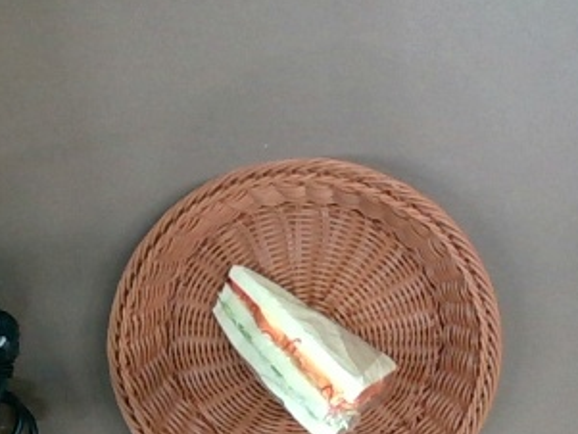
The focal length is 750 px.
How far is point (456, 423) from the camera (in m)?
0.575
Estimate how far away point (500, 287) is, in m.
0.599
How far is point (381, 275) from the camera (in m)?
0.578
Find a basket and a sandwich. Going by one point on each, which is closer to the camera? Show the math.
Basket: pixel (183, 421), depth ≈ 60.2 cm
Sandwich: pixel (306, 354), depth ≈ 50.7 cm
Comparison: 50.7 < 60.2
Answer: sandwich
